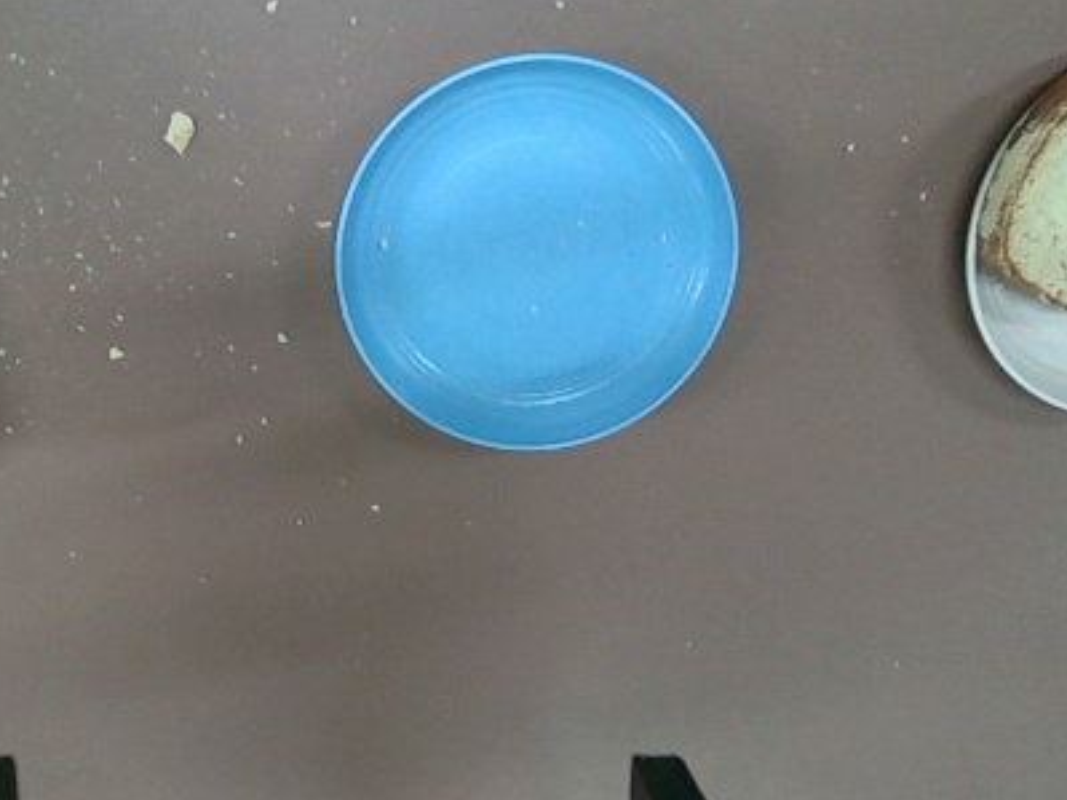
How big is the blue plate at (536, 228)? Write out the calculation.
True size ≈ 19.7 cm
Edges: (338, 251), (736, 251)
Apparent size = 736 - 338 = 398 px
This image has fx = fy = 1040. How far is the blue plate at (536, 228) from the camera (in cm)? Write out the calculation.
Depth = focal length · true size / apparent size = 1040 · 19.7 / 398 = 51.5 cm
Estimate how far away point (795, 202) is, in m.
0.52
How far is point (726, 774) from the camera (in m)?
0.64
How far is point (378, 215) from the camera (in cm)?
51.5
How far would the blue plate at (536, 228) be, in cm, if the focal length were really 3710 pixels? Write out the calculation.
Depth = focal length · true size / apparent size = 3710 · 19.7 / 398 = 183.6 cm
